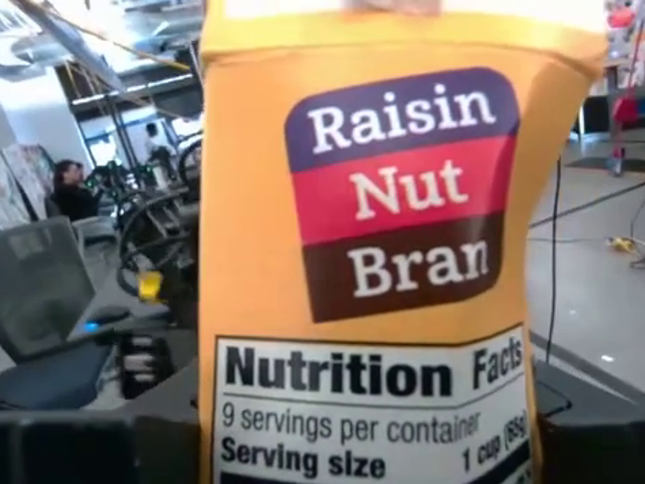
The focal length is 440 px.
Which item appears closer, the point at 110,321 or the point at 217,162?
the point at 217,162

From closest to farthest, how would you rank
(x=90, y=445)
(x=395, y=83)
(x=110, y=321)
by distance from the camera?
(x=90, y=445) → (x=395, y=83) → (x=110, y=321)

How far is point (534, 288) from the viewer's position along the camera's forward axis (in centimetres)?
266.5

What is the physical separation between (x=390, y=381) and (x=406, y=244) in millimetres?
18

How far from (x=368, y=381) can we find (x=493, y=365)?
0.69 inches

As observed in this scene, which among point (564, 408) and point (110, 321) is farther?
point (110, 321)

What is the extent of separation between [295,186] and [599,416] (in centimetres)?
5.0

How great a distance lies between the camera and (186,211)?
0.580 meters

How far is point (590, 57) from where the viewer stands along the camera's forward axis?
61 millimetres

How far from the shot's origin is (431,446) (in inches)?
2.27

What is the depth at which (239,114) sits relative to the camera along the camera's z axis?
0.060 metres

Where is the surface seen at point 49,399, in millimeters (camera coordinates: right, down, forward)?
(-926, 532, 1461)

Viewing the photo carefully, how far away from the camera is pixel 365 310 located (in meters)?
0.059

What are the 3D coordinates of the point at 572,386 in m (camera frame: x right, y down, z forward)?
(0.037, 0.022, 0.066)

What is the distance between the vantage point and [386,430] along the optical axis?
0.189ft

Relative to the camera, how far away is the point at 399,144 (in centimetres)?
5.8

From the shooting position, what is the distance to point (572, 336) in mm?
2161

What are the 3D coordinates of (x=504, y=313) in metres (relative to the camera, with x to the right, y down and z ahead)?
(0.026, 0.010, 0.062)

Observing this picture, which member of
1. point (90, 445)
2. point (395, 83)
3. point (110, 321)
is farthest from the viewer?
point (110, 321)

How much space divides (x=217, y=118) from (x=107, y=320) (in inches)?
51.72

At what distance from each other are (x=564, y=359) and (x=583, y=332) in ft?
0.804

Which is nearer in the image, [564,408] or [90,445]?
[90,445]
